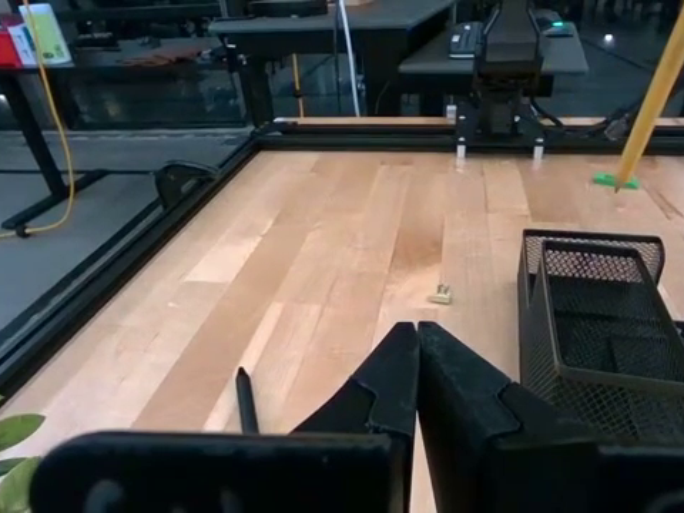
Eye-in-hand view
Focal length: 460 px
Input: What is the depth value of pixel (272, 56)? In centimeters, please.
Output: Somewhere near 106.4 centimeters.
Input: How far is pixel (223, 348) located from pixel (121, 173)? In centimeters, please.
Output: Close to 326.6 centimeters.
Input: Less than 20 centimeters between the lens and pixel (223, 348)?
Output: No
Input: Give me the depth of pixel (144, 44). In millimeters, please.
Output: Estimated at 2323 millimeters.
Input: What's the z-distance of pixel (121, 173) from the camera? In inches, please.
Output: Approximately 127.6 inches.
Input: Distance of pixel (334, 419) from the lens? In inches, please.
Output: Maybe 2.4 inches.
